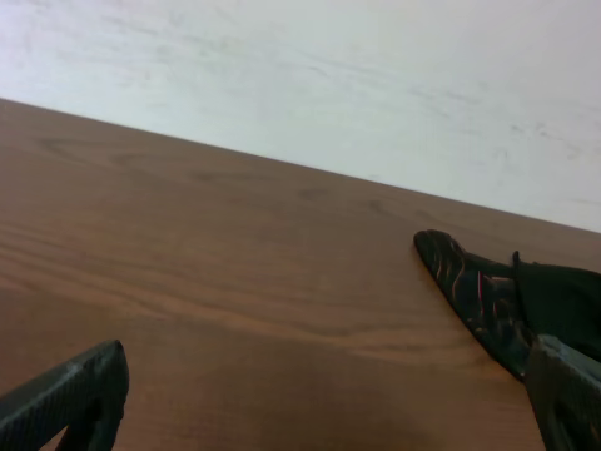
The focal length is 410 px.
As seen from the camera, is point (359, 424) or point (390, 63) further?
point (390, 63)

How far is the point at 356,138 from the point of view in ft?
1.93

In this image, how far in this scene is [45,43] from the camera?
558mm

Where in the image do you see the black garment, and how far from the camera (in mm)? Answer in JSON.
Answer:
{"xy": [597, 312], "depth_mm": 384}

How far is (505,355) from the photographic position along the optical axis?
1.132ft

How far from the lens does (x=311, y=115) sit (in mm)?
578

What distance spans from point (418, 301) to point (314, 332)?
123 millimetres

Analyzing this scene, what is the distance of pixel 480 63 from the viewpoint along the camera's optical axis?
20.61 inches

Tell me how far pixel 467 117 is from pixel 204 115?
0.37m

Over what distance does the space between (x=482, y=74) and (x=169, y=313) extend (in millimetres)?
487

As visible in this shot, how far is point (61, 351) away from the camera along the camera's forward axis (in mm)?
280

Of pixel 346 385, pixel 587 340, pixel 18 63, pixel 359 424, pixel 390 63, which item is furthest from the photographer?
pixel 18 63

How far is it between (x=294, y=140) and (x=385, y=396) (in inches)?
15.70

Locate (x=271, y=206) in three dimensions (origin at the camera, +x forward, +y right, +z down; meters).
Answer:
(0.499, -0.035, -0.024)

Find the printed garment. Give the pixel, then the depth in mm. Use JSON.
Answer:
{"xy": [476, 295], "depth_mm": 397}

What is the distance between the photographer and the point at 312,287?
0.39 m

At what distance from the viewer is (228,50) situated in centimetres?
54.2

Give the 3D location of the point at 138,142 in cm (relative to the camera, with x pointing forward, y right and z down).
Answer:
(57.8, -22.5, -11.6)

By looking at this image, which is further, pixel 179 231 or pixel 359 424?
pixel 179 231
